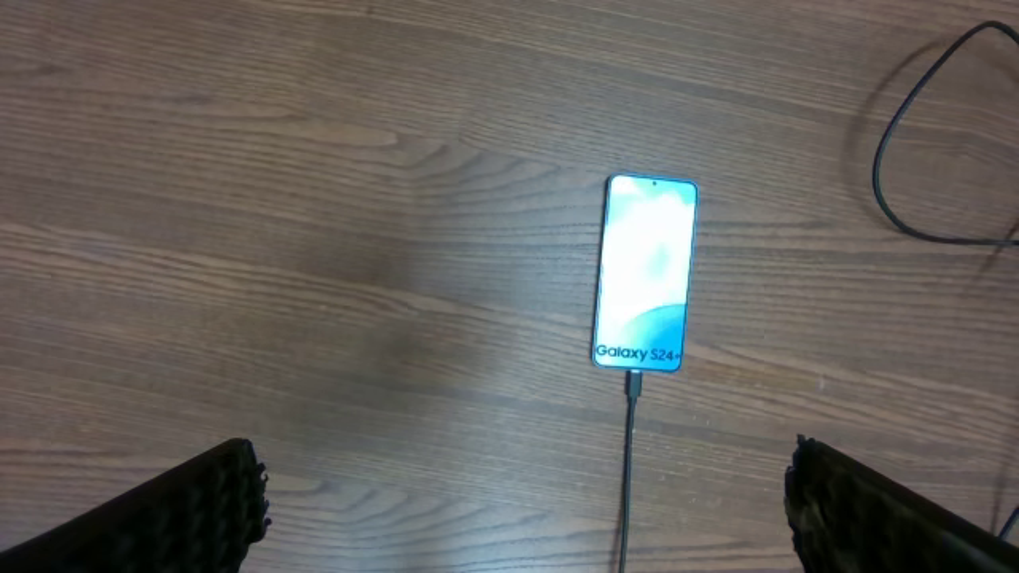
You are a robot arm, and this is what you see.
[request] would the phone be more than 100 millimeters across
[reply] no
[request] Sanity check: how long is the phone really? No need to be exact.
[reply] 156 millimeters
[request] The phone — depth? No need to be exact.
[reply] 421 millimeters
